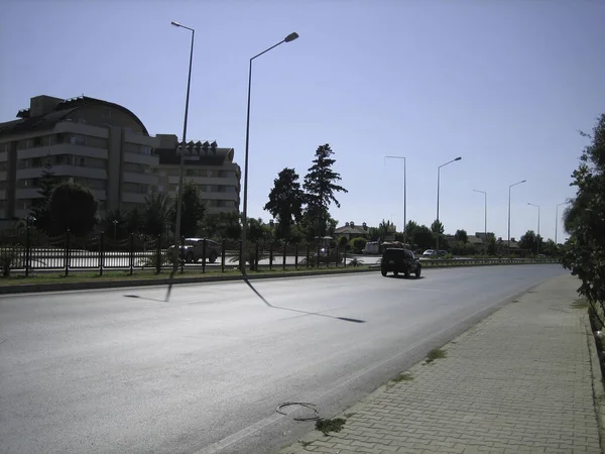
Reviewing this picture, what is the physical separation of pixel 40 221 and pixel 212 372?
5447cm

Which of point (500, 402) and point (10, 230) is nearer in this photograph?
point (500, 402)

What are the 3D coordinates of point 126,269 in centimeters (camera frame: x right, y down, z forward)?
(-770, 188, 2461)

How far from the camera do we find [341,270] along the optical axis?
3797 cm

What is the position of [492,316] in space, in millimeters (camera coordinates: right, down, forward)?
(4946, 2322, 14633)

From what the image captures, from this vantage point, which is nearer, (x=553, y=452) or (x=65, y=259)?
(x=553, y=452)

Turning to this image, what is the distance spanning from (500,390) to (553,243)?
485 centimetres

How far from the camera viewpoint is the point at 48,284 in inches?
679

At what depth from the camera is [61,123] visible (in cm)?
7069

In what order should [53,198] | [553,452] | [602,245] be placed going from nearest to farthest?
[553,452] < [602,245] < [53,198]

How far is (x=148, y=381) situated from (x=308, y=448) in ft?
9.42

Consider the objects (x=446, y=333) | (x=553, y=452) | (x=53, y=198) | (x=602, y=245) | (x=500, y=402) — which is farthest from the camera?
(x=53, y=198)

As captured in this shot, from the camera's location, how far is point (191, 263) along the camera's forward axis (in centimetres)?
3359

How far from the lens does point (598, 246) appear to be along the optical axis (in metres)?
8.12

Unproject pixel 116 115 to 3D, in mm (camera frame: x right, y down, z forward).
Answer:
(-26157, -15666, 79062)

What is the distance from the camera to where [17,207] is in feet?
252

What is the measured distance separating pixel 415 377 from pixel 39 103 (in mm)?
83455

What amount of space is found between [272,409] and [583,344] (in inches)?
267

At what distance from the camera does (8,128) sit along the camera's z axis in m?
78.6

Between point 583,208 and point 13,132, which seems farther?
point 13,132

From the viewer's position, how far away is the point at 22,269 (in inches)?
802

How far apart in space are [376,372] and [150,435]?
12.6 feet

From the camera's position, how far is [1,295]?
607 inches
